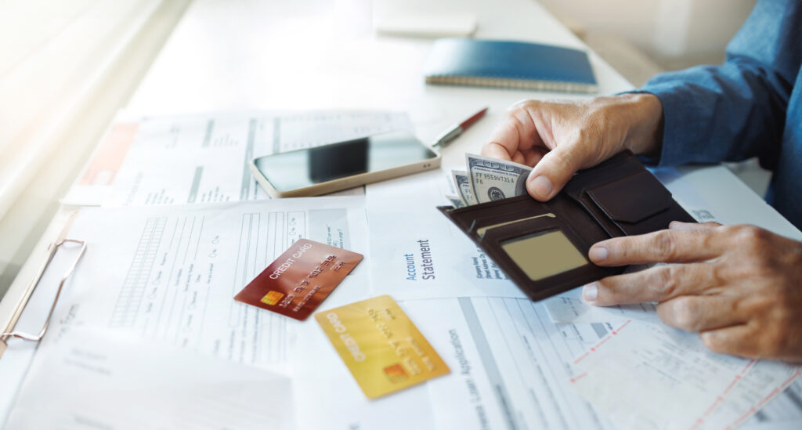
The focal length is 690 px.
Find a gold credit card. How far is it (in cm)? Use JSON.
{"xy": [380, 345], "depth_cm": 43.6}
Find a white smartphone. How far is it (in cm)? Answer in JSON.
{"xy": [343, 164], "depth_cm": 60.5}
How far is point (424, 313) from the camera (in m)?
0.461
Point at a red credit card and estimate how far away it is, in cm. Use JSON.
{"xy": [300, 279], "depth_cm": 48.3}
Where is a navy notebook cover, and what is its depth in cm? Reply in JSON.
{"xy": [509, 66], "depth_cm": 79.4}
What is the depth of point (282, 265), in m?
0.495
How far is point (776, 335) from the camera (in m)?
0.432
